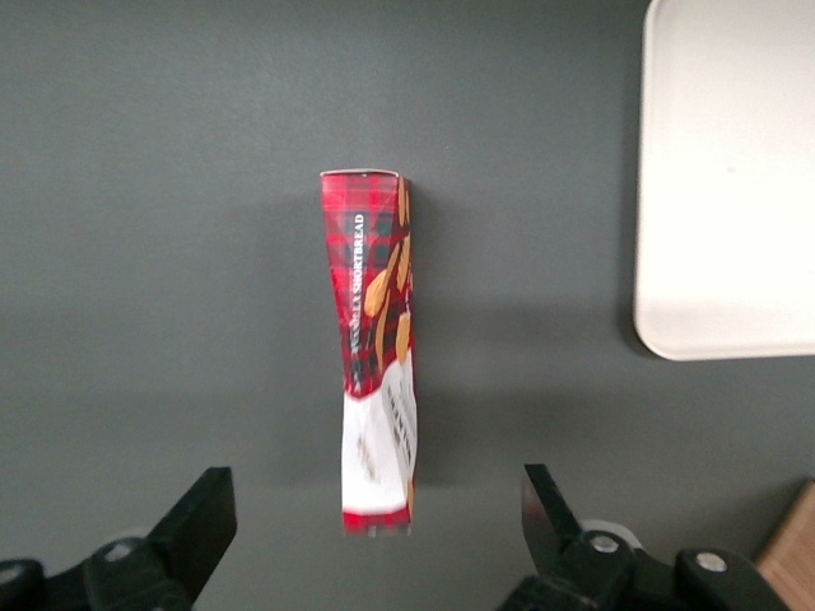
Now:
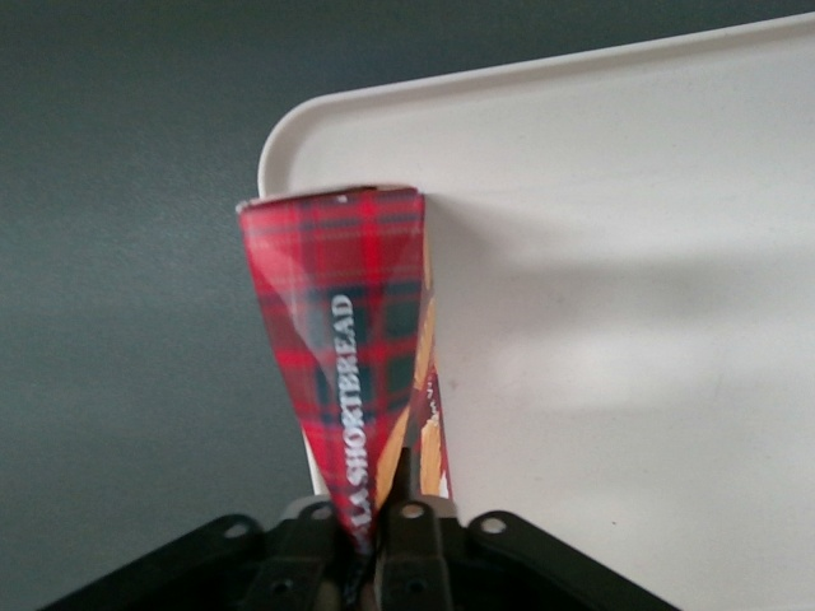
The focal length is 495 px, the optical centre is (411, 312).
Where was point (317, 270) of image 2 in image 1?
moved
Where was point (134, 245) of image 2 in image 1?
[545, 53]
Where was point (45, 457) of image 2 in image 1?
[449, 199]
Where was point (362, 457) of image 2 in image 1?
moved
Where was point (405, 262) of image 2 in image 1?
moved
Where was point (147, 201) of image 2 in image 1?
[560, 23]
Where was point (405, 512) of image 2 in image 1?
on the gripper
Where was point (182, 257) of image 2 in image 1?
[576, 65]
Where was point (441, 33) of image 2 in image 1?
out of view
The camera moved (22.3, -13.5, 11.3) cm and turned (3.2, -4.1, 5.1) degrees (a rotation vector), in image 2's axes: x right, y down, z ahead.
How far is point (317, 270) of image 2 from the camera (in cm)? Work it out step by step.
Same point in image 1: it moved, so can't triangulate
Depth by eye ≈ 10.0 cm
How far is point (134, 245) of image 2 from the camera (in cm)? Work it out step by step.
Same point in image 1: (545, 53)
Lens distortion: small
Without the rotation = (545, 53) rotated by (-3.2, 4.1, -5.1) degrees = (557, 70)
Disparity in x = 557 - 134 = 423 px
Pixels from centre = 557 - 411 = 146 px
Depth = (focal length · move right - pixels from centre · move ahead) / disparity = (495 · 22.3 - 146 · 11.3) / 423 = (11038.5 - 1649.8) / 423 = 9388.7 / 423 = 22.2 cm
